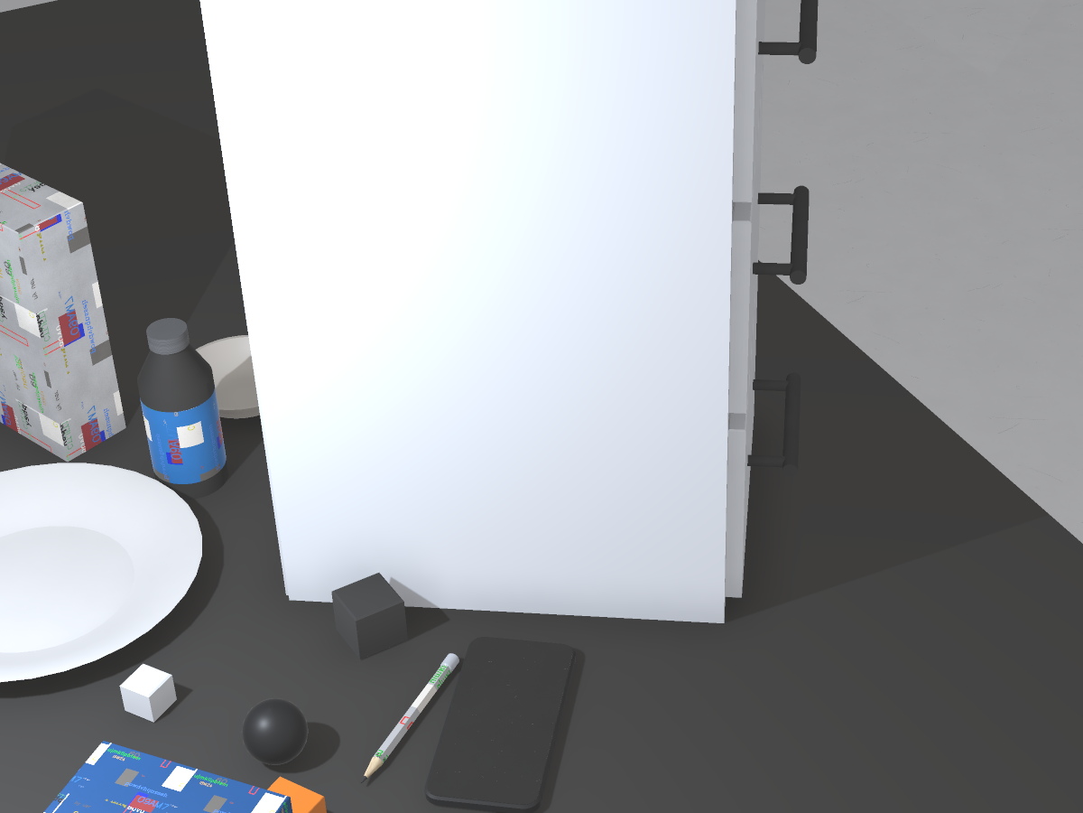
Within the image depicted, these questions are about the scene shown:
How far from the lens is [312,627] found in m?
1.417

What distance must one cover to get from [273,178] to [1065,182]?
213.3 centimetres

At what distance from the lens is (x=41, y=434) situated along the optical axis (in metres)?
1.598

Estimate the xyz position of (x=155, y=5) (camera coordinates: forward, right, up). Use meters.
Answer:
(2.319, -0.446, 0.463)

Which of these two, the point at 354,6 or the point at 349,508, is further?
the point at 349,508

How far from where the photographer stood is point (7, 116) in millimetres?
2098

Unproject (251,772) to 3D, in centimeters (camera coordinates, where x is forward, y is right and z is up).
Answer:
(130.2, -18.8, -23.8)

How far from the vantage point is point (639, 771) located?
129.0 centimetres

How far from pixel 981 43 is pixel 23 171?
205.4 centimetres

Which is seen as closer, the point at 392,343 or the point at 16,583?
the point at 392,343

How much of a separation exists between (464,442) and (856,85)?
2241 mm

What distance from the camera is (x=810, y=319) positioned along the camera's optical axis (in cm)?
172.0

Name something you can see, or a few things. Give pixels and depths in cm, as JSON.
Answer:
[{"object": "bottle", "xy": [181, 413], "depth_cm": 149.9}, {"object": "pencil", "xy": [411, 714], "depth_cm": 132.9}]

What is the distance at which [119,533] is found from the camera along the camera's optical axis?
150.4 cm

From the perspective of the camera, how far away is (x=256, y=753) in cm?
128.7

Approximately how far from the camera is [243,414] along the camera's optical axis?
5.257ft

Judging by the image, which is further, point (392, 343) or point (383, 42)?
point (392, 343)

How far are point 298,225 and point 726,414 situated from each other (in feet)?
0.985
